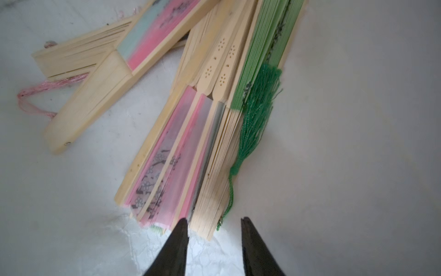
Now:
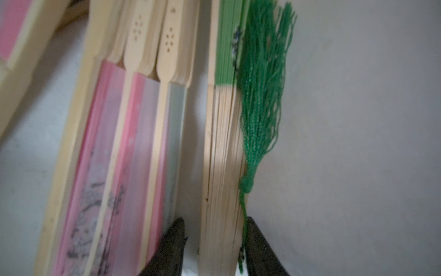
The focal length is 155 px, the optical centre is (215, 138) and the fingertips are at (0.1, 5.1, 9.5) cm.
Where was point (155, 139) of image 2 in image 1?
[203, 130]
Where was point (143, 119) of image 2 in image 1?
[199, 119]
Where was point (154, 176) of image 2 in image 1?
[199, 152]
